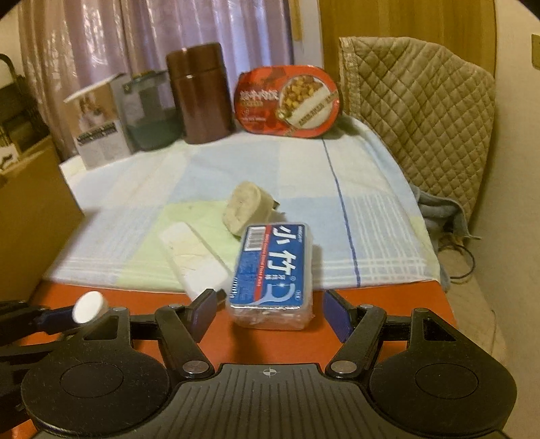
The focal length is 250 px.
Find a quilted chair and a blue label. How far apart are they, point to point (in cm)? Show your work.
Quilted chair: pixel (419, 115), depth ~ 42.3 cm
Blue label: pixel (273, 274), depth ~ 17.0 cm
Offset across the image ~ 41.9 cm
Depth offset = 42.3 - 17.0 = 25.3 cm
Straight-line distance = sqrt(offset across the image**2 + depth offset**2) = sqrt(41.9**2 + 25.3**2) = 48.9 cm
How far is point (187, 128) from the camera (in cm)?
44.2
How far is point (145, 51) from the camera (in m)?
0.966
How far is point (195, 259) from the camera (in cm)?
20.9
